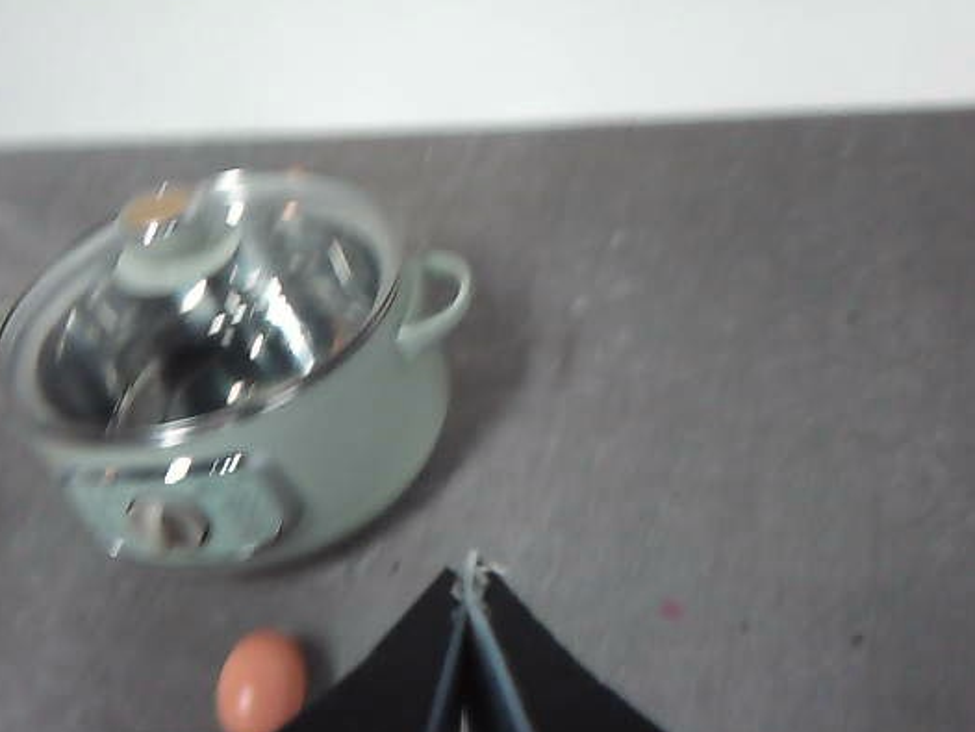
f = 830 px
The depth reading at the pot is four hundred four millimetres.
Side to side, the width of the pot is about two hundred twenty-eight millimetres.
